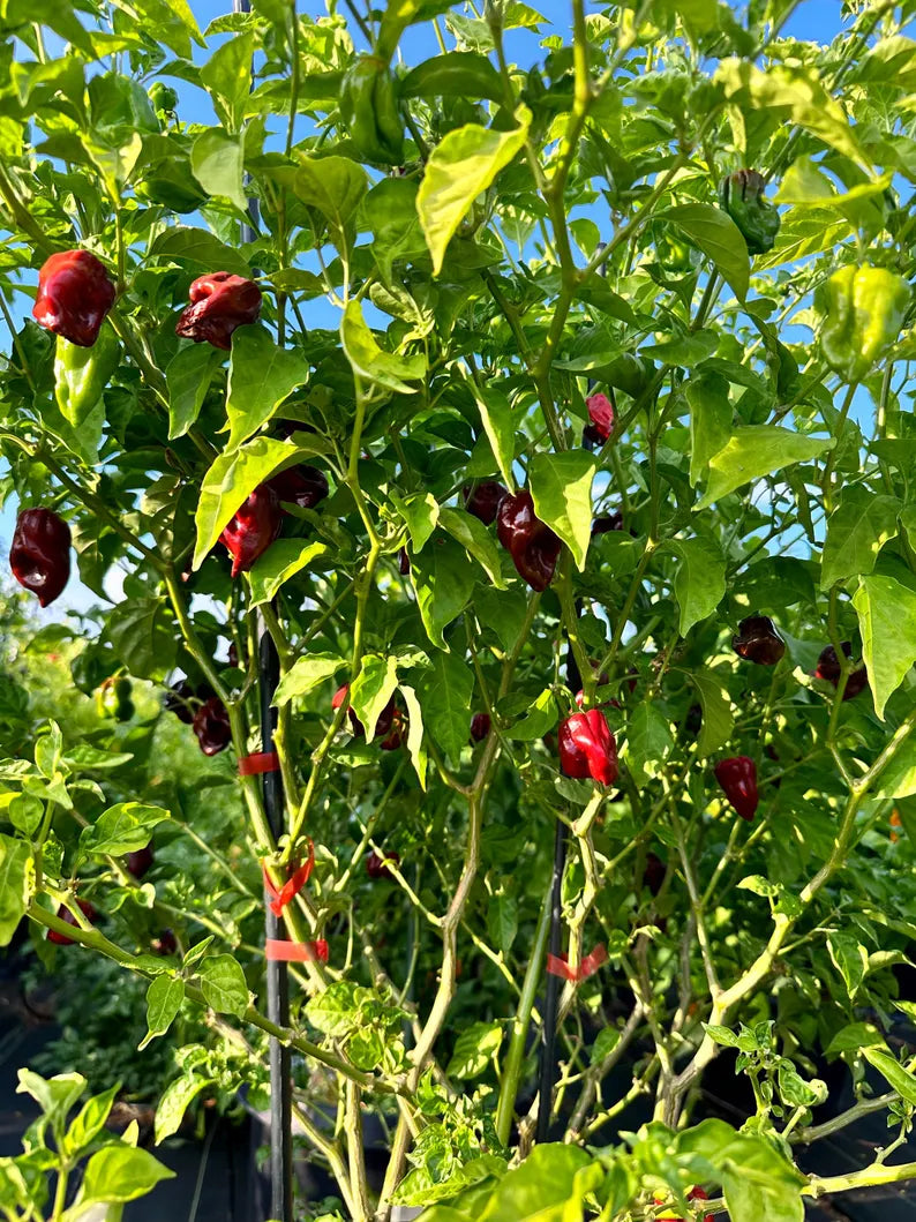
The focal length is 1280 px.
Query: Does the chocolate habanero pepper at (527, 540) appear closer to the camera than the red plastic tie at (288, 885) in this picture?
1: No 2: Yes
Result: 2: Yes
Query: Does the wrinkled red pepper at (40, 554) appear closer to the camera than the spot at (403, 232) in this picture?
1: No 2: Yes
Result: 1: No
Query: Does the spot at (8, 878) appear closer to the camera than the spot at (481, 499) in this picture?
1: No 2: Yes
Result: 2: Yes
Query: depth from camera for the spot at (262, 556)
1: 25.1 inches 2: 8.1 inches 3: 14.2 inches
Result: 1: 25.1 inches
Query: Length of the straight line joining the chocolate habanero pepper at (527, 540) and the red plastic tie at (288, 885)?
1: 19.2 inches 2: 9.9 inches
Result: 2: 9.9 inches
